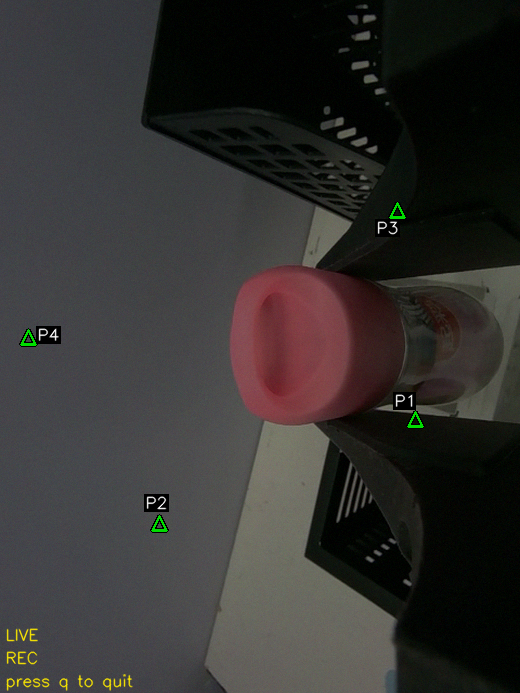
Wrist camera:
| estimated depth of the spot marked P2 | 43.0 centimetres |
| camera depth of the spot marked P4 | 29.0 centimetres |
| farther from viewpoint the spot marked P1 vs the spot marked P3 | The spot marked P1 |
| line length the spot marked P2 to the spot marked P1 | 37.9 centimetres |
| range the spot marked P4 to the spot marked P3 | 28.2 centimetres |
